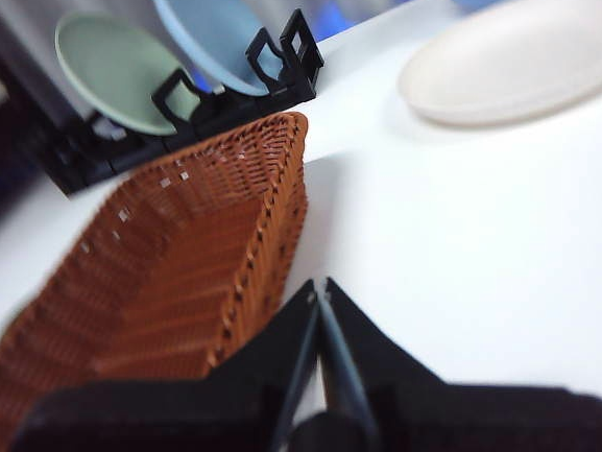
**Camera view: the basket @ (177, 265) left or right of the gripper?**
Left, that's it.

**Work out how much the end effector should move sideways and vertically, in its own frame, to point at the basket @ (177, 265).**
Move the gripper 11.6 centimeters to the left and 11.6 centimeters down.

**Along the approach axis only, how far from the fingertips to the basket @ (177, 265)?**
23.4 centimeters along the approach axis.

